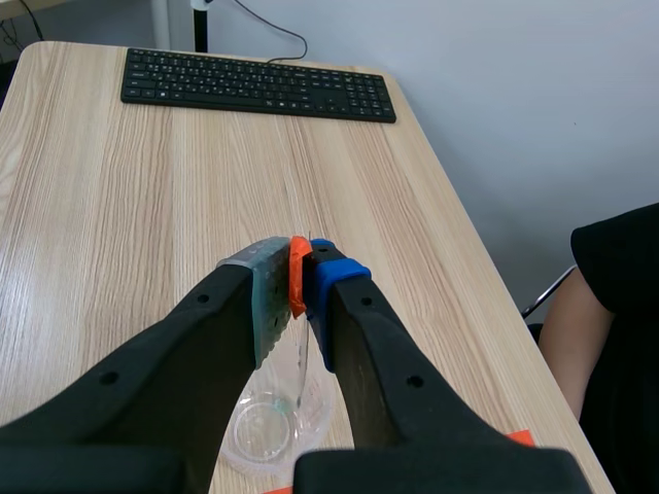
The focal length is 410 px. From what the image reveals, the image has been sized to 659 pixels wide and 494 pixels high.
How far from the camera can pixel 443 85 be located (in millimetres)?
734

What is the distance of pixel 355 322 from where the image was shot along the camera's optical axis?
8.2cm

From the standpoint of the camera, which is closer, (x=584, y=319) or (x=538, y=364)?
(x=538, y=364)

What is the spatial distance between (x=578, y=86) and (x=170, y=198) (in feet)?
2.093

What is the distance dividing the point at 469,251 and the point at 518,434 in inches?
9.01

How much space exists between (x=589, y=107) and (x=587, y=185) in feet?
0.487

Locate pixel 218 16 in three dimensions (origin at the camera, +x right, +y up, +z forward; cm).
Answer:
(-25.5, 49.7, 86.8)

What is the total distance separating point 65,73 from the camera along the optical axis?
0.569m

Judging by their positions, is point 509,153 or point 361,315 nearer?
point 361,315

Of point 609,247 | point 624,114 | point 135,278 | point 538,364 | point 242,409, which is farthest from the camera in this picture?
point 624,114

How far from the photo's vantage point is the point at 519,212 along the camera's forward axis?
0.826m

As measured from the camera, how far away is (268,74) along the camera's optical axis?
65.9 cm

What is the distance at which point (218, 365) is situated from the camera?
0.088 metres

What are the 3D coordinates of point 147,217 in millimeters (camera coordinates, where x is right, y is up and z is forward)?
(-214, 31, 457)

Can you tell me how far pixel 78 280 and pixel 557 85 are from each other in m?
0.729

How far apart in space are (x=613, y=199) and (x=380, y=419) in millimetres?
829

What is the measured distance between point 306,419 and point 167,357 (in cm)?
32.8

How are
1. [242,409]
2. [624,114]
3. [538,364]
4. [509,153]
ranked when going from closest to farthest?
1. [242,409]
2. [538,364]
3. [624,114]
4. [509,153]

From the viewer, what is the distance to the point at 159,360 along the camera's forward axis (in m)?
0.067

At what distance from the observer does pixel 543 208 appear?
79.6 cm

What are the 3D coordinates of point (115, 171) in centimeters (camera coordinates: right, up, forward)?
(-26.8, 9.0, 48.7)

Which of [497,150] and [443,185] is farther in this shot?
[497,150]

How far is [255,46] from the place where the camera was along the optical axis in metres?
0.873
